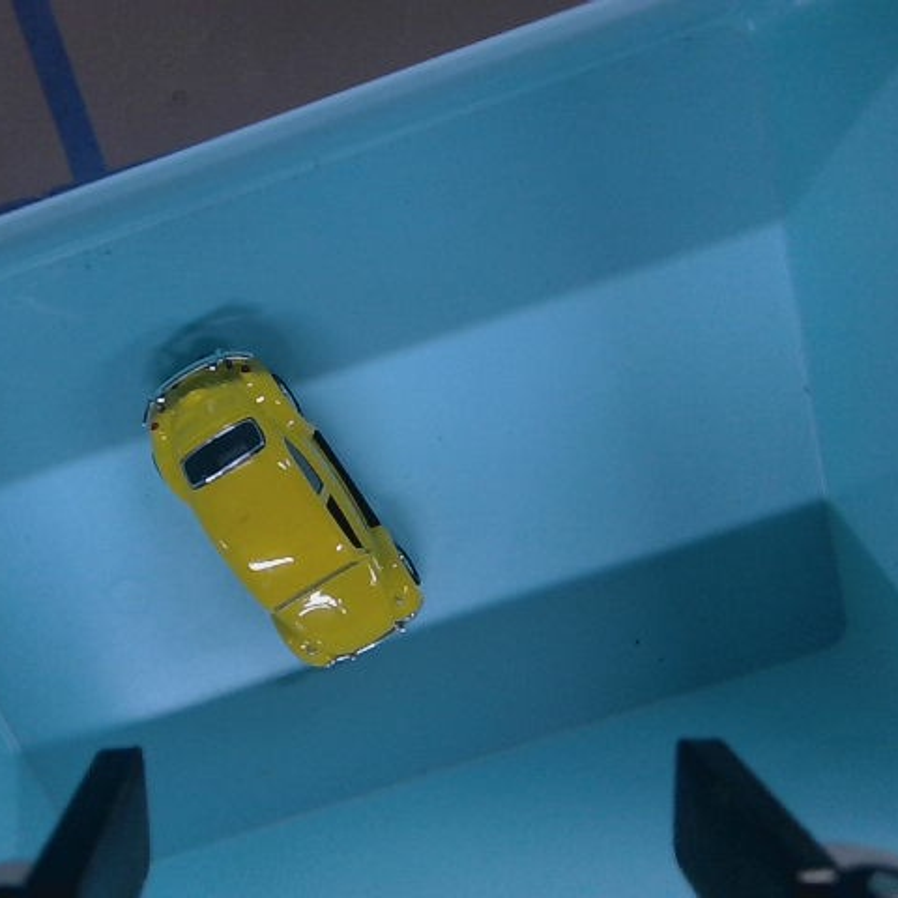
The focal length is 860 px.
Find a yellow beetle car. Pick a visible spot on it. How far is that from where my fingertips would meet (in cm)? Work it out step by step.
Where the fingertips would meet: pixel (406, 768), depth ≈ 16.0 cm
Yellow beetle car: pixel (281, 509), depth ≈ 24.1 cm
Ahead = object depth - fingertip depth = 24.1 - 16.0 = 8.1 cm
Right of the fingertips ≈ -2.9 cm
Down from the fingertips ≈ -4.1 cm
Distance = √(ahead² + right² + down²) = √(8.1² + (-2.9)² + (-4.1)²) = 9.5 cm
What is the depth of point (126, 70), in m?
0.243
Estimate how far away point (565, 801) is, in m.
0.290
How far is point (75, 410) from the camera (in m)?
0.270
